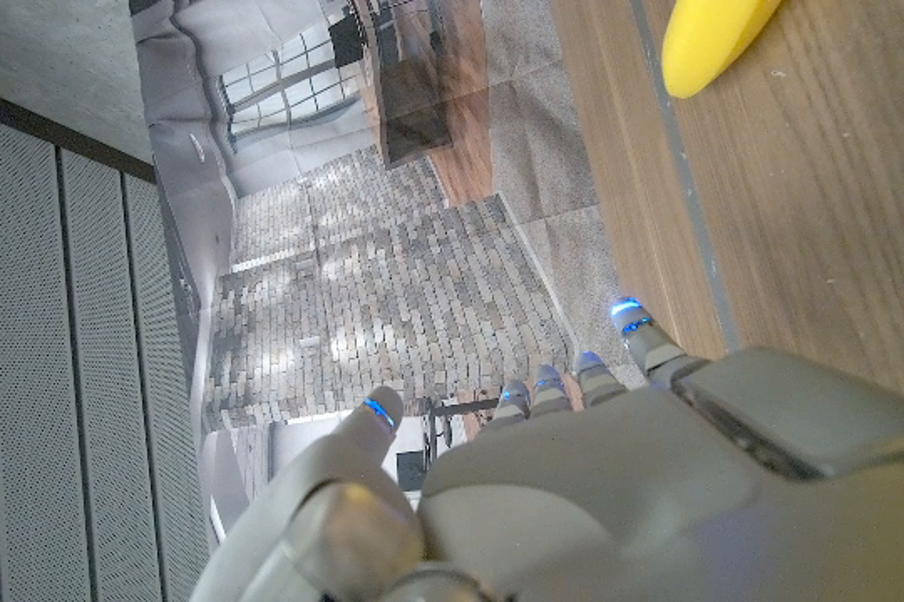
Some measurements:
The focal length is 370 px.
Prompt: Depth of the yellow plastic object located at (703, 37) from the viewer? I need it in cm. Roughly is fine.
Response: Depth: 15 centimetres.

